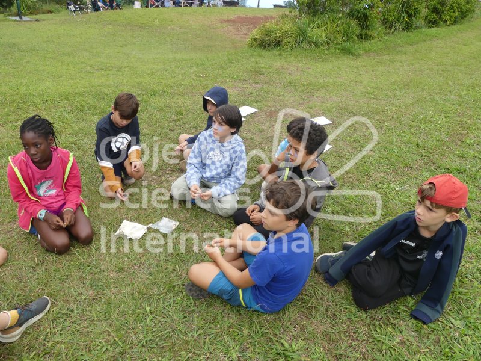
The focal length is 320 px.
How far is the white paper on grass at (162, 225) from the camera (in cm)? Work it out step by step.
Edges: (148, 226), (179, 223)
Actual size ≈ 28.7 cm
Size in the image = √((179 - 148)² + (226 - 223)²) = 31 px
Depth = focal length · actual size / size in the image = 320 · 28.7 / 31 = 296.3 cm
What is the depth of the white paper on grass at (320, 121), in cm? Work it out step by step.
Edges: (311, 119), (332, 123)
Actual size ≈ 34.8 cm
Size in the image = √((332 - 311)² + (123 - 119)²) = 21 px
Depth = focal length · actual size / size in the image = 320 · 34.8 / 21 = 530.3 cm
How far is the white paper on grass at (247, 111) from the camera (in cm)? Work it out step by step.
Edges: (241, 115), (257, 109)
Actual size ≈ 28.7 cm
Size in the image = √((257 - 241)² + (115 - 109)²) = 17 px
Depth = focal length · actual size / size in the image = 320 · 28.7 / 17 = 540.2 cm
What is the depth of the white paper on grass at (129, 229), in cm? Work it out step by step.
Edges: (119, 227), (145, 233)
Actual size ≈ 23.8 cm
Size in the image = √((145 - 119)² + (233 - 227)²) = 27 px
Depth = focal length · actual size / size in the image = 320 · 23.8 / 27 = 282.1 cm
